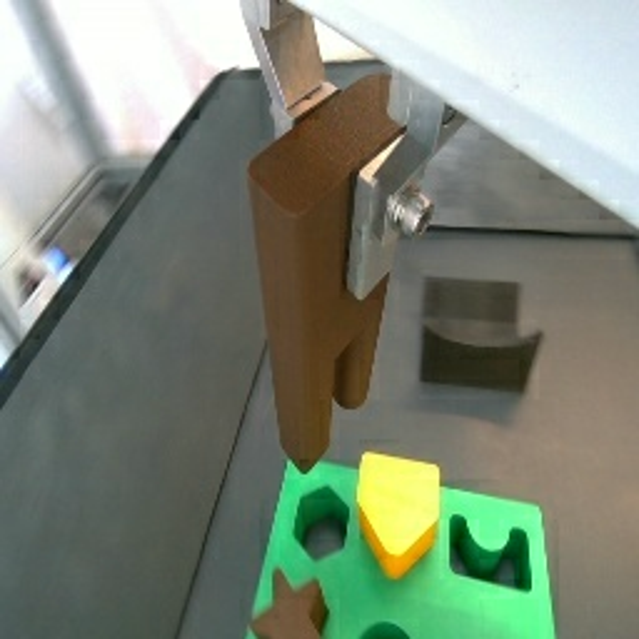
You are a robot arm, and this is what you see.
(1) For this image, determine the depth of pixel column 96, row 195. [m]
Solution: ~0.989 m.
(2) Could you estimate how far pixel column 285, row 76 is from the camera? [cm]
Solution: ~13.4 cm.
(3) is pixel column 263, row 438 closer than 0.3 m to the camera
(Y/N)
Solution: N.
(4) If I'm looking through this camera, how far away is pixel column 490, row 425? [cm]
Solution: ~43.4 cm.
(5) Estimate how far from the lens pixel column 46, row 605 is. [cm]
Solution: ~30.8 cm.
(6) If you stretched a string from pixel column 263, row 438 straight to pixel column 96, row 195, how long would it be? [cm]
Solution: ~79.6 cm.
